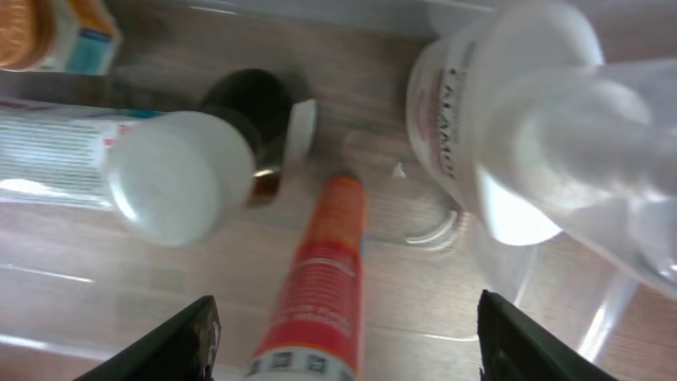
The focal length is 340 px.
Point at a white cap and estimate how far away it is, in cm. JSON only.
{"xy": [180, 165], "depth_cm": 7.4}
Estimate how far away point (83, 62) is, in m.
0.16
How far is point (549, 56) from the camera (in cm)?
7.8
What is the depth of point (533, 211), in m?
0.09
